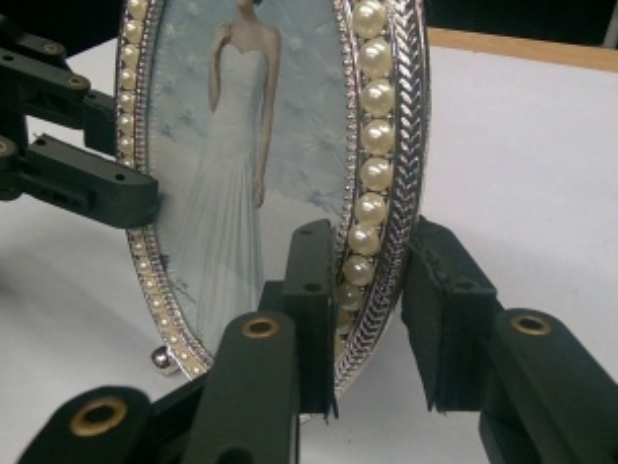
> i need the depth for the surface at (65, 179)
Estimated at 15.3 centimeters.
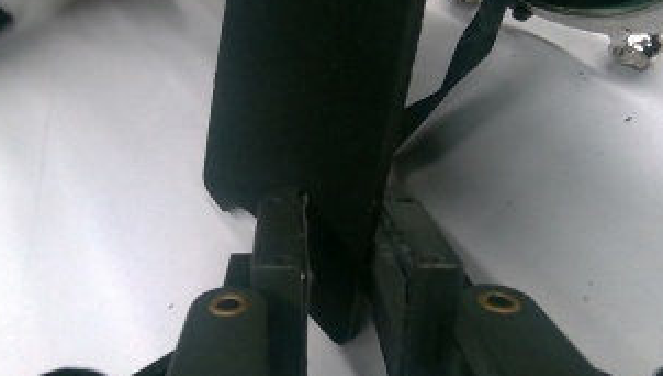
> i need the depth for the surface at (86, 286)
Estimated at 13.9 centimeters.
